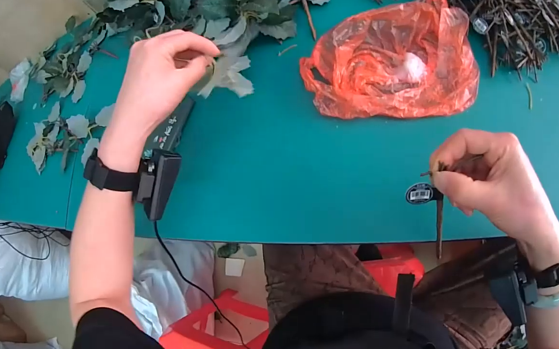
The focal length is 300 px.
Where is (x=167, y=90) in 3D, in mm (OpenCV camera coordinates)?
(-102, -77, 248)

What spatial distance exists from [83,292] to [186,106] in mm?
279

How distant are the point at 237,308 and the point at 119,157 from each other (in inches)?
37.34

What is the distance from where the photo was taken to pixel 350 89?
1.119 ft

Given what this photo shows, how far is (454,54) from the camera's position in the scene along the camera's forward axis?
301 mm

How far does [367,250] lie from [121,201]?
736 millimetres

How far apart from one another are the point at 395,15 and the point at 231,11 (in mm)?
219

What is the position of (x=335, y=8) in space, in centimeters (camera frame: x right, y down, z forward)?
(8.4, -25.3, 39.3)

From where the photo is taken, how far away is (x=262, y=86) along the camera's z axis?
1.264 feet

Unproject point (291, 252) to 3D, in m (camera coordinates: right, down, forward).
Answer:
(0.023, 0.146, 0.538)

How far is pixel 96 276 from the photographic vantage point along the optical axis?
24.5 centimetres

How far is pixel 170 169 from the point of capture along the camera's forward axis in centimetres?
27.9

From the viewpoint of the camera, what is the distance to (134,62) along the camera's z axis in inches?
9.19

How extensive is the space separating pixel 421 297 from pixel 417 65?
0.424m

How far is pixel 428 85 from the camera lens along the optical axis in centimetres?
32.4

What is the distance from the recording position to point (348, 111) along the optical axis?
0.326 meters

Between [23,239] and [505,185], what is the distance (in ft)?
5.052

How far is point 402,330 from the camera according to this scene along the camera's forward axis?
12.84 inches
